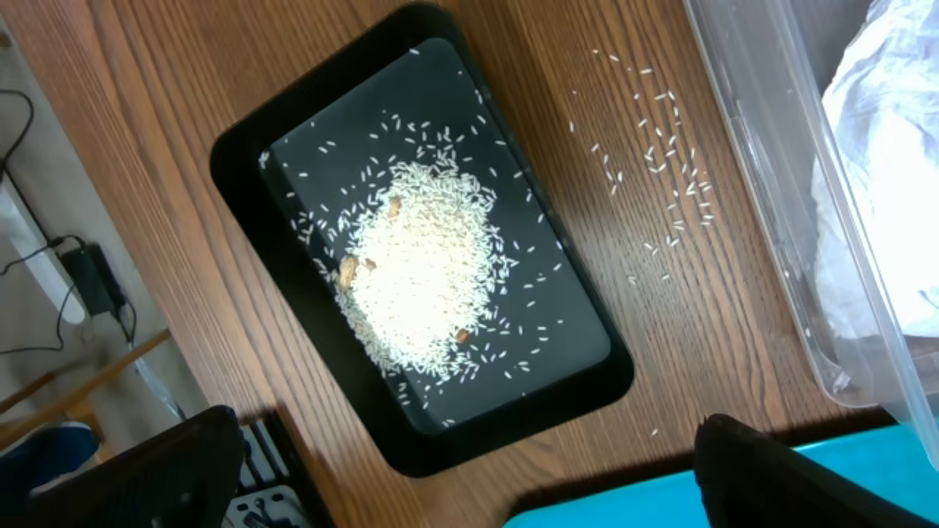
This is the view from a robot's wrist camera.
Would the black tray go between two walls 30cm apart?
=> yes
